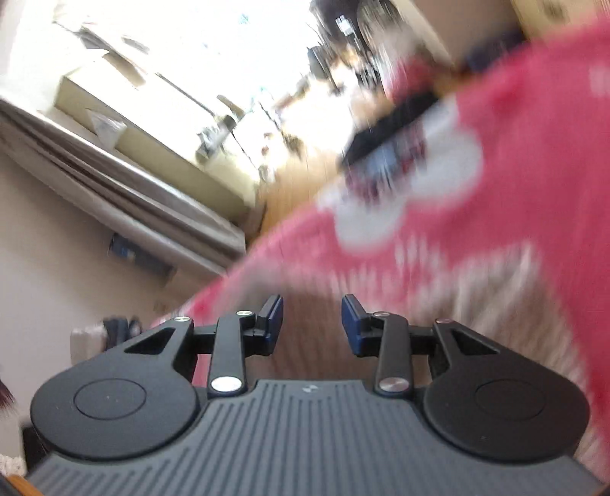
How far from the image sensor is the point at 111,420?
41mm

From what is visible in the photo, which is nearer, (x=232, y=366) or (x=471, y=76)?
(x=232, y=366)

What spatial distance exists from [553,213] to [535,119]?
0.121 meters

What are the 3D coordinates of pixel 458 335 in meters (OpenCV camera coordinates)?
(0.049, 0.028, 0.082)

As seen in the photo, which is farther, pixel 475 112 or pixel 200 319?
pixel 200 319

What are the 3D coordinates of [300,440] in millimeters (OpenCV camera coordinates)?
(-2, 35, 44)

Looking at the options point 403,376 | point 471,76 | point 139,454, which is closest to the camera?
point 139,454

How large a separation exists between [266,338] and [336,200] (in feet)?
0.897

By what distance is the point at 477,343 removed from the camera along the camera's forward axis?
75mm

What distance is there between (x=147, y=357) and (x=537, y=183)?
27.6 cm

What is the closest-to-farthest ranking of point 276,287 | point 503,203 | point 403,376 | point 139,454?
point 139,454 < point 403,376 < point 503,203 < point 276,287

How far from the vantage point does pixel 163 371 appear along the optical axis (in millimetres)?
60

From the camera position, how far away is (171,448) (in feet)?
0.124

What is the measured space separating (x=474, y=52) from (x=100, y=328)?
1.572 m

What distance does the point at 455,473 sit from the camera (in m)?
0.034

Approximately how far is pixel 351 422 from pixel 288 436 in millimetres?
13

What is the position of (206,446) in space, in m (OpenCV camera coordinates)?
(-0.019, 0.035, 0.040)

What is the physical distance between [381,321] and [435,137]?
26.1cm

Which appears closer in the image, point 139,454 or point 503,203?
point 139,454

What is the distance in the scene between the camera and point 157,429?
0.041m

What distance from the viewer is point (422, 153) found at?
0.287 meters

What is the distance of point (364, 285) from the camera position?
0.275 meters

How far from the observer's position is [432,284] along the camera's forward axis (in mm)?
218
